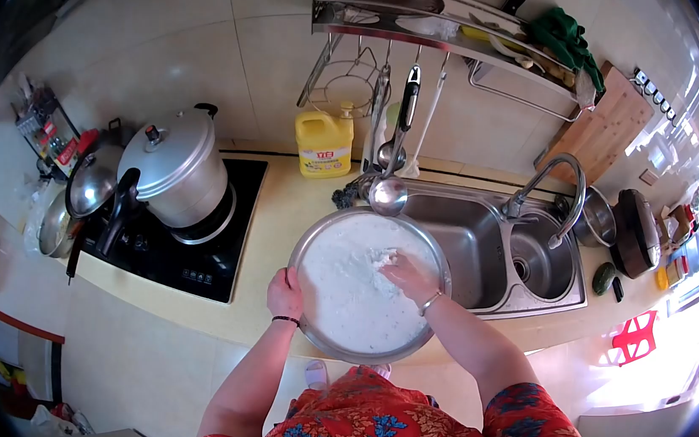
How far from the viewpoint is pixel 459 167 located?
31.01 inches

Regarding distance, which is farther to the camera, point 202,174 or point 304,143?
point 304,143

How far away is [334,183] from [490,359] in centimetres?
61.0

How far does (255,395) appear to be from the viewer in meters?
0.304

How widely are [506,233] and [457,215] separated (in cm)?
18.6

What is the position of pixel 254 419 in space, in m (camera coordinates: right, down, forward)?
(-0.140, 0.302, 0.283)

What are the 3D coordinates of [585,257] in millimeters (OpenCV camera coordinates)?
(893, 159, 674)

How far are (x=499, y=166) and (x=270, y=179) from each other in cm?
74.1

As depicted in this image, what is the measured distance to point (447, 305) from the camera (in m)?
0.408

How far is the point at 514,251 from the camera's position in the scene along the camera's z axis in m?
0.882

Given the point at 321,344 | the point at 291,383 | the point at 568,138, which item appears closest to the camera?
the point at 321,344

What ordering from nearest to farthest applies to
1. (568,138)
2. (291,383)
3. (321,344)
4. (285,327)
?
(285,327)
(321,344)
(568,138)
(291,383)

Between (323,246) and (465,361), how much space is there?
14.62 inches

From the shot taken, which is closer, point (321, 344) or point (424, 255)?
point (321, 344)

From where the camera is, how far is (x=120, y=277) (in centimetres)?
56.2

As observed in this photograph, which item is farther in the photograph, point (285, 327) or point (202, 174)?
point (202, 174)

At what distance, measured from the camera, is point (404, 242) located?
0.586 meters

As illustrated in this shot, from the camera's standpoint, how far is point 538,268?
0.826 m

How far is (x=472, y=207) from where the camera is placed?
0.803 meters

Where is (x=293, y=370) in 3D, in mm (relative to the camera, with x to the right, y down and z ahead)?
(-281, 779, 1153)

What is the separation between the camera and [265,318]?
57.1cm

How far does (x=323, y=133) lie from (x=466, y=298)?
0.699m

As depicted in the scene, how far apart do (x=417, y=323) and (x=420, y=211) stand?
17.96 inches
